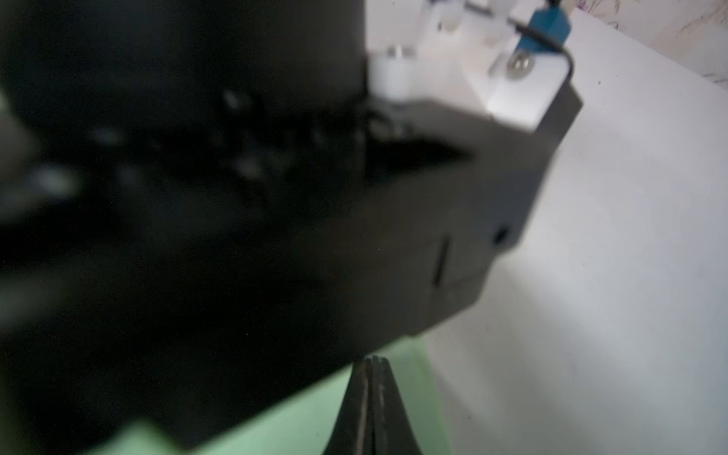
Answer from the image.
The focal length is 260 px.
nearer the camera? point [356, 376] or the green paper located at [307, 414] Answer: point [356, 376]
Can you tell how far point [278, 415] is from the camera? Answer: 0.103 metres
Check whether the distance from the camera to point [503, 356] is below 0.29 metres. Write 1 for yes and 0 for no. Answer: 1
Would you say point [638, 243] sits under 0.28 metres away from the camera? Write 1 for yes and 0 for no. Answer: 1
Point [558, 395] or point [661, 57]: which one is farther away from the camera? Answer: point [661, 57]
